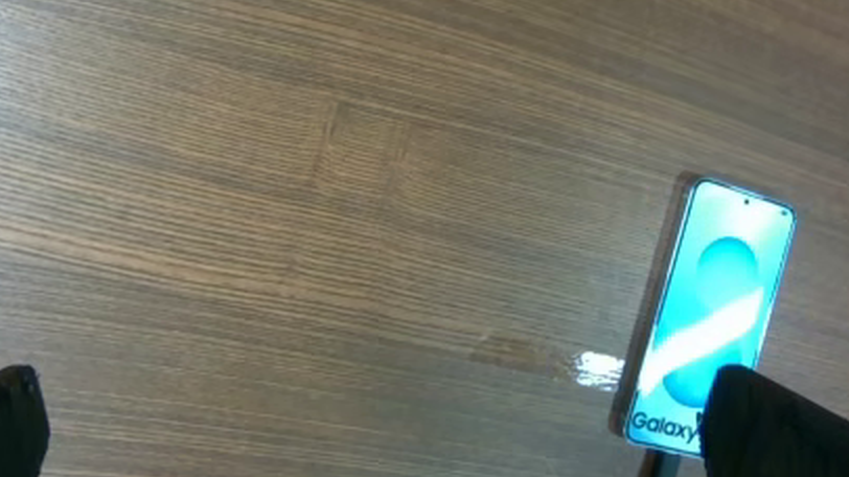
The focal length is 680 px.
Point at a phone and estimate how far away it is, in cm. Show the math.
Position in the image: (735, 235)
Endpoints: (672, 450), (747, 191)
Apparent span = √((747 - 672)² + (450 - 191)²) = 270 px
Physical span ≈ 14.6 cm
Distance = focal length · physical span / apparent span = 680 · 14.6 / 270 = 36.8 cm
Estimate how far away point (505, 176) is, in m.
0.34
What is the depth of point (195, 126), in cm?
30.0
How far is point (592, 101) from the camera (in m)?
0.35
